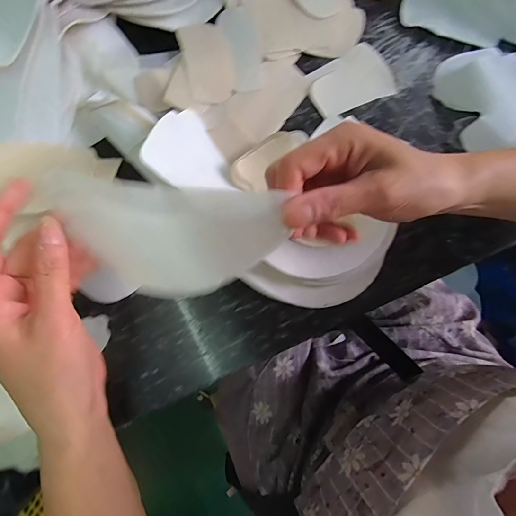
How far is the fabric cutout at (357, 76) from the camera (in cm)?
37.2
